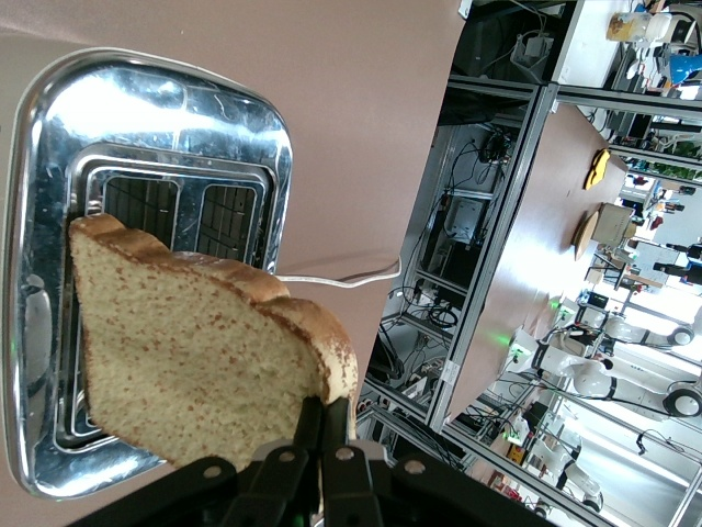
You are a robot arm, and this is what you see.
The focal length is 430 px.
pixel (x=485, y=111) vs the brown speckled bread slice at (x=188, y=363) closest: The brown speckled bread slice at (x=188, y=363)
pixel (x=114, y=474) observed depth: 0.25 meters
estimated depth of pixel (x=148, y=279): 0.18 meters
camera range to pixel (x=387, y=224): 0.74 meters
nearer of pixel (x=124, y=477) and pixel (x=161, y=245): Pixel (x=161, y=245)
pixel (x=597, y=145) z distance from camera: 1.96 meters
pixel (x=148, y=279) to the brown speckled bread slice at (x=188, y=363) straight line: 0.04 meters
